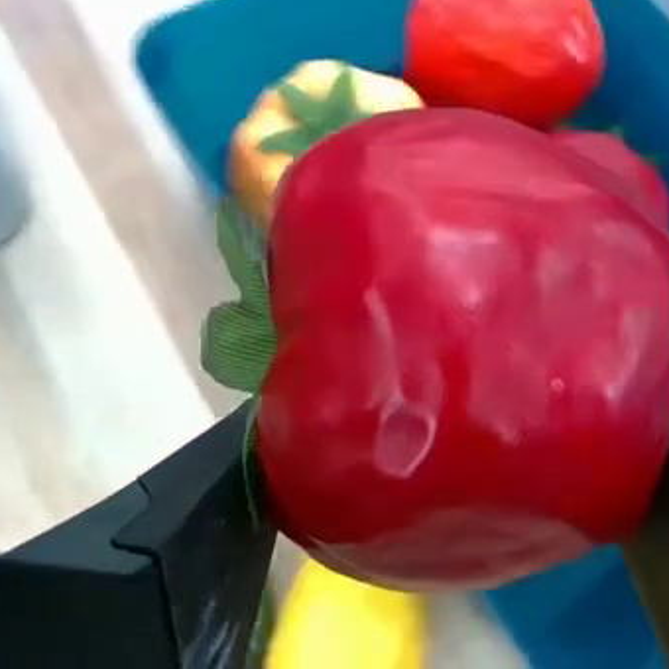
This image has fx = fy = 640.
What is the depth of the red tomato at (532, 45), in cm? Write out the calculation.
True size ≈ 7.7 cm
Edge pixels: (406, 45), (603, 45)
Size in pixels = 603 - 406 = 197 px
Depth = focal length * true size / size in pixels = 640 * 7.7 / 197 = 25.0 cm
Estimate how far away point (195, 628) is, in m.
0.068
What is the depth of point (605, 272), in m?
0.071
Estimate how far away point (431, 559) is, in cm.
7.4
